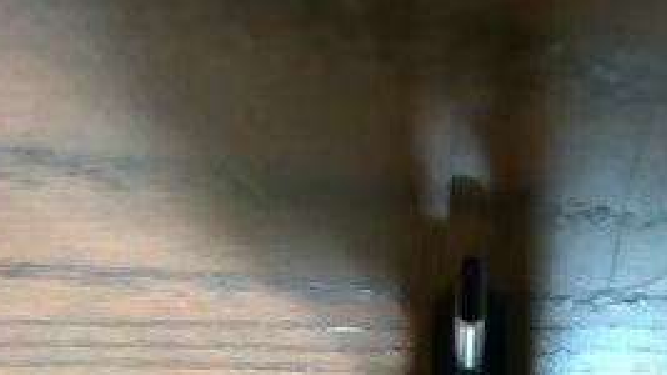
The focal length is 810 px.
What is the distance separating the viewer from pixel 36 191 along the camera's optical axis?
0.074 m

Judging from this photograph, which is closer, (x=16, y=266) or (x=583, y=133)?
(x=583, y=133)

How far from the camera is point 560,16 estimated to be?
0.053 metres

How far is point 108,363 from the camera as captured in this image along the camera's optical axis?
0.095 meters

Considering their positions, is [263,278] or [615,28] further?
[263,278]

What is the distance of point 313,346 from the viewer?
0.286 feet

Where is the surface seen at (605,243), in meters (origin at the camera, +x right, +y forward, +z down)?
(0.024, 0.069, 0.005)

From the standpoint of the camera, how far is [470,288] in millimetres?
75

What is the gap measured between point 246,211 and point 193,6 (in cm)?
2.1

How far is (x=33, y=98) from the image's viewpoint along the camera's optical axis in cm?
6.6

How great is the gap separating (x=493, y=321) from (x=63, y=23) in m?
0.047

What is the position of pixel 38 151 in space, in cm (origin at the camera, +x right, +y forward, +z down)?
(-2.4, 7.0, -0.3)

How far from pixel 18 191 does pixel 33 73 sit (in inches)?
0.56

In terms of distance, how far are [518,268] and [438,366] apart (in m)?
0.017

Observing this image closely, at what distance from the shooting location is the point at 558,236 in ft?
0.228

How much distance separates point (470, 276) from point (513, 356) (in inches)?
0.60

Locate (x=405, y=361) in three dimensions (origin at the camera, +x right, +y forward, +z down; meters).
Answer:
(0.008, 0.088, 0.019)

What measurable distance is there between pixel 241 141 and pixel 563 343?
0.040m

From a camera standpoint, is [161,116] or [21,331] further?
[21,331]

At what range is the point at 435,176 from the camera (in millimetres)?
66

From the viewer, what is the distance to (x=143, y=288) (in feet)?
0.274
